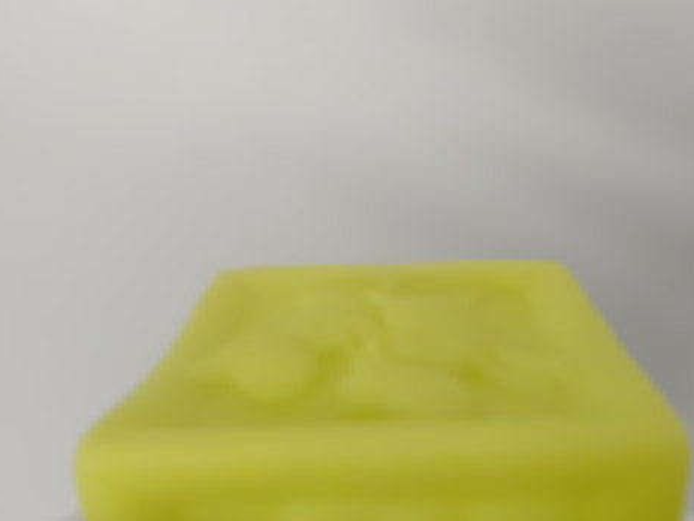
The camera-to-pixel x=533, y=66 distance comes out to 29.7cm.
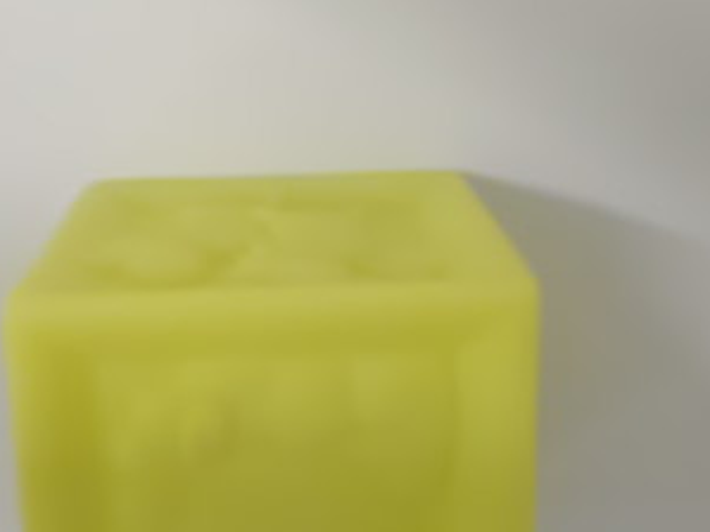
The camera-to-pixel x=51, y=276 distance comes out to 12.8cm.
